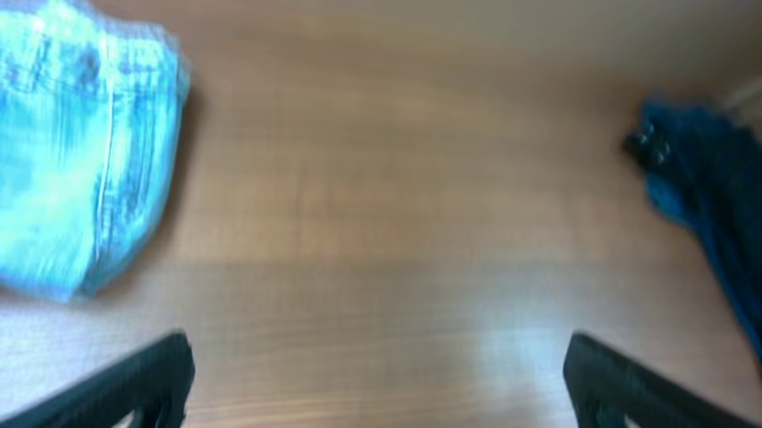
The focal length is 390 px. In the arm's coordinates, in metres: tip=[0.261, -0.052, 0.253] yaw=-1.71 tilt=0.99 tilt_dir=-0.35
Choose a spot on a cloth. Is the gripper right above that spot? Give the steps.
Cloth: pixel (93, 71)
Going straight down, the gripper lands at: (280, 403)
Error right in the picture ≈ -0.204 m
Error up in the picture ≈ 0.258 m
Picture right, in the arm's axes = (cos(yaw), sin(yaw)) = (cos(-1.71), sin(-1.71)) = (-0.139, -0.990)
Picture up, in the arm's axes = (-sin(yaw), cos(yaw)) = (0.990, -0.139)
Move = error right · picture right + error up · picture up = -0.204 · (-0.139, -0.990) + 0.258 · (0.990, -0.139) = (0.284, 0.166) m
Goal = tip + move = (0.261, -0.052) + (0.284, 0.166) = (0.545, 0.114) m
Length of the move = √(0.284² + 0.166²) = 0.329 m
Lined up (within 0.02 m)? 0.329 ≥ 0.02, so no
